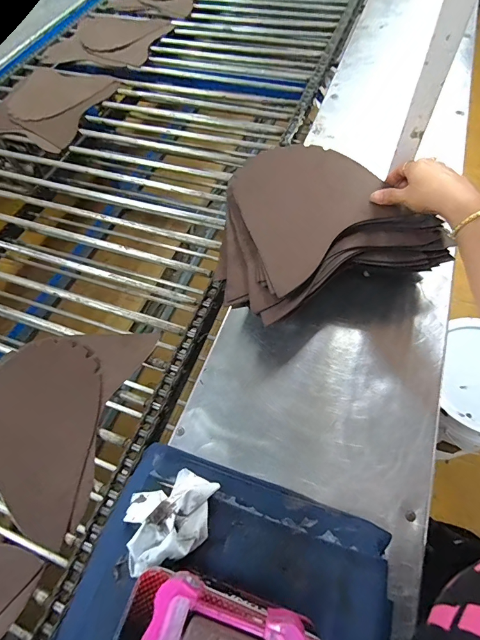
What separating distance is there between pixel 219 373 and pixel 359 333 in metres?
0.20

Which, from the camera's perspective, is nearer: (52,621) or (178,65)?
(52,621)

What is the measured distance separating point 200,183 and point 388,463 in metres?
0.57

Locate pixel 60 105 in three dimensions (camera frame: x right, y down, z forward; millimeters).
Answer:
(-436, -521, 875)

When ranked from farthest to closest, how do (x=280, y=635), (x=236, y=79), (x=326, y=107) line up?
1. (x=236, y=79)
2. (x=326, y=107)
3. (x=280, y=635)

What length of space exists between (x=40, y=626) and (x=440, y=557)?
1.420ft

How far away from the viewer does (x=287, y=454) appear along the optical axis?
1.407 feet

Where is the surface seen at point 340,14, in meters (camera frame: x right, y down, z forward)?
(0.298, -0.903, 1.065)

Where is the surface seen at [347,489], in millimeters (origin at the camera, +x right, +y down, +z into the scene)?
(122, 191, 407)

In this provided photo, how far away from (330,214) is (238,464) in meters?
0.34

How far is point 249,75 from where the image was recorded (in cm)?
89.8

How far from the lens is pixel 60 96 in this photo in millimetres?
892

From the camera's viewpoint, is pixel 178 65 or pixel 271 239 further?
pixel 178 65

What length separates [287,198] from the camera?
51.4 cm

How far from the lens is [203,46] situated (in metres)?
1.01

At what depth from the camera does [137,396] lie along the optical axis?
497 millimetres

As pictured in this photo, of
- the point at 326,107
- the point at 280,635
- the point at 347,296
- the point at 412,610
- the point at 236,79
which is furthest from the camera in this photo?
the point at 236,79

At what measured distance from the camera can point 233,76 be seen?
2.977ft

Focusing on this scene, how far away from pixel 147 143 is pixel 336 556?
2.672 feet

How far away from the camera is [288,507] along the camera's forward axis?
39.6 cm

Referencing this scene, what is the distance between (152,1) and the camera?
3.795 feet

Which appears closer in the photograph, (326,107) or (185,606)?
(185,606)

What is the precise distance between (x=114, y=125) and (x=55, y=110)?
15.7 centimetres
